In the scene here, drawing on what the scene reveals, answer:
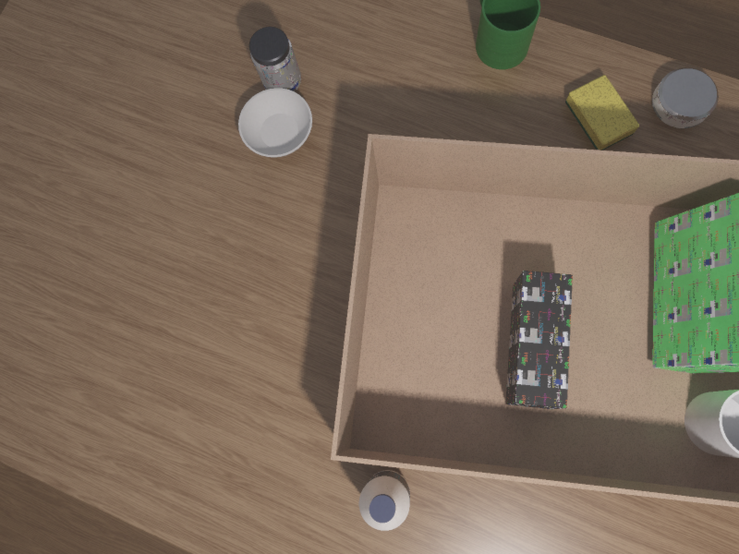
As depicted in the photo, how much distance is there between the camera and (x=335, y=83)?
1.017 metres

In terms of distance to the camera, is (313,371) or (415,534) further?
(313,371)

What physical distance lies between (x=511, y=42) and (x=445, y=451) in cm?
59.2

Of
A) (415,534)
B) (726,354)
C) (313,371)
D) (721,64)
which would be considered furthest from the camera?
(721,64)

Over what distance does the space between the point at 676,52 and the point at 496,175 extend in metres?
1.108

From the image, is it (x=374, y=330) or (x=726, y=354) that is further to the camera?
(x=374, y=330)

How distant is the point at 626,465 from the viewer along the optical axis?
863mm

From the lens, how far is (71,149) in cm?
102.4

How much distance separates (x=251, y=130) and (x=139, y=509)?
578mm

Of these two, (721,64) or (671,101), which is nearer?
(671,101)

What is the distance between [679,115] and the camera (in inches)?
36.70

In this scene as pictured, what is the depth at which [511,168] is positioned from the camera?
2.812 feet

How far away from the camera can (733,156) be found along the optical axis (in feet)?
3.110

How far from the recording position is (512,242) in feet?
3.083

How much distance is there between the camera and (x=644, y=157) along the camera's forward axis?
78.1cm

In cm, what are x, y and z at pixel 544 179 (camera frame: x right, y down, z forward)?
(24.1, -13.4, 88.2)

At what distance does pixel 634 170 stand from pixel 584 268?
16.4cm

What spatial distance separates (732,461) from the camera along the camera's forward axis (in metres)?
0.855

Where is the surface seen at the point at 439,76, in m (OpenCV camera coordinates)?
(0.110, -0.316, 1.008)

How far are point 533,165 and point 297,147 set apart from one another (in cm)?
34.7

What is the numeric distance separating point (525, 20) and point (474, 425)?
61.3 centimetres

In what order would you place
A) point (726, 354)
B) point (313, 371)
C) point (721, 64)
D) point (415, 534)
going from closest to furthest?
point (726, 354), point (415, 534), point (313, 371), point (721, 64)

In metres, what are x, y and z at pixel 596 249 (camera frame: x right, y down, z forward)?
(0.328, -0.039, 0.929)
